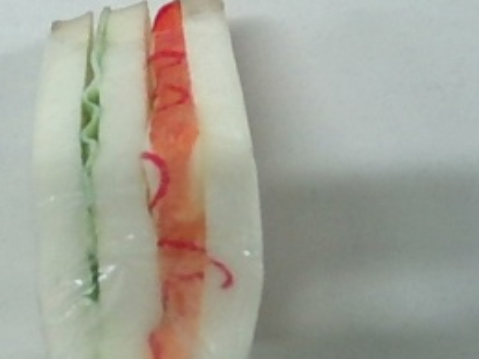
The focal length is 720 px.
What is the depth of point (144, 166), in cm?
13.7
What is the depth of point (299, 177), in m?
0.233
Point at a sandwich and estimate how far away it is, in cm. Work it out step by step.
Location: (146, 218)
Endpoints: (41, 299), (262, 286)
Span in pixels = √((262 − 41)² + (299 − 286)²) = 221 px
True span ≈ 4.1 cm
Distance = focal length × true span / span in pixels = 720 × 4.1 / 221 = 13.4 cm
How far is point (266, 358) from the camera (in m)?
0.243
